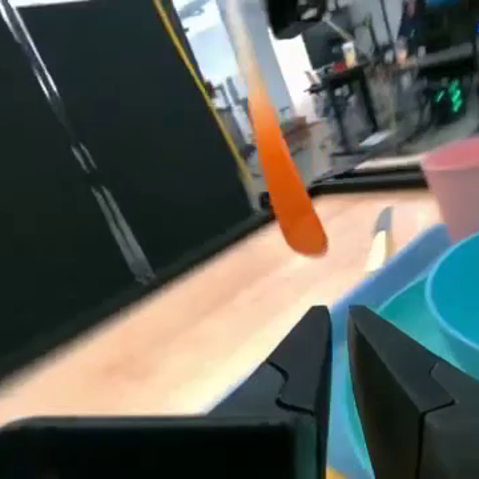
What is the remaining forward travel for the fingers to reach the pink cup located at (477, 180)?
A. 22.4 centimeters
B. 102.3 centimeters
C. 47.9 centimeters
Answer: A
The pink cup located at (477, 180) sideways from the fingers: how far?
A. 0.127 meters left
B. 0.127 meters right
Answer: B
